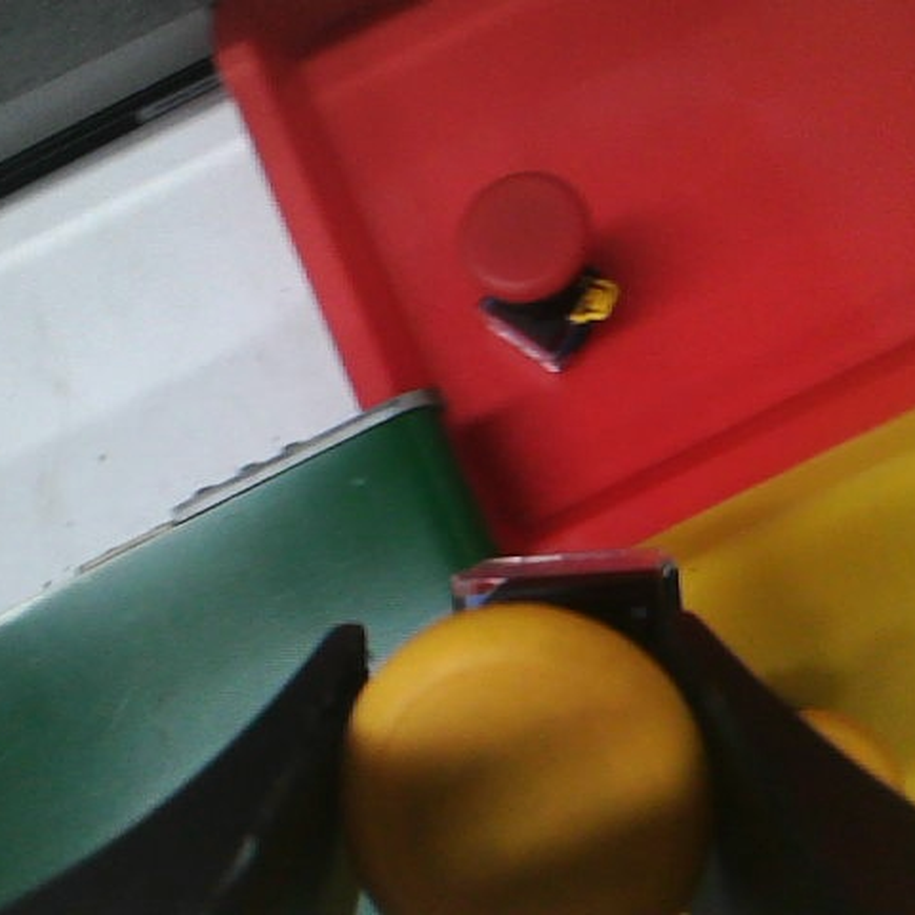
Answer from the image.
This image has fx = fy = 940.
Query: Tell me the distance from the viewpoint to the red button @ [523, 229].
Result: Maybe 264 mm.
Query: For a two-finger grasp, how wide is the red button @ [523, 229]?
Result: Probably around 37 mm.
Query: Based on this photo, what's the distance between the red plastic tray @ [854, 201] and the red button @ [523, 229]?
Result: About 136 mm.
